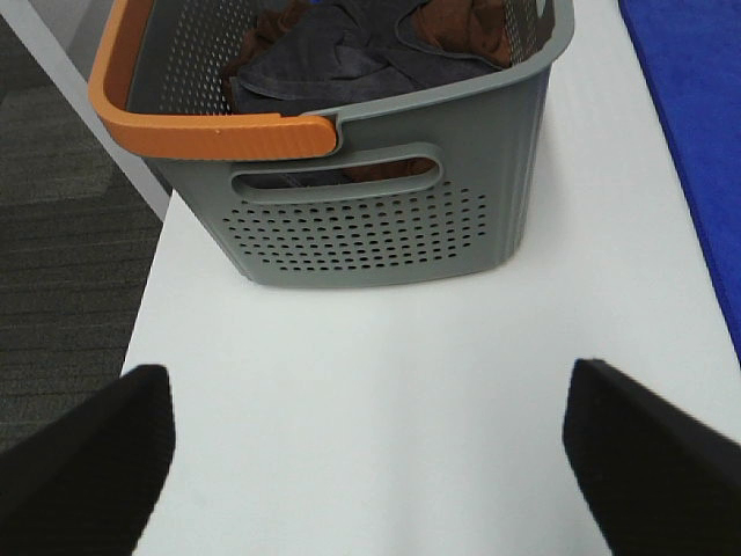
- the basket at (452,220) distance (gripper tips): 25.6 centimeters
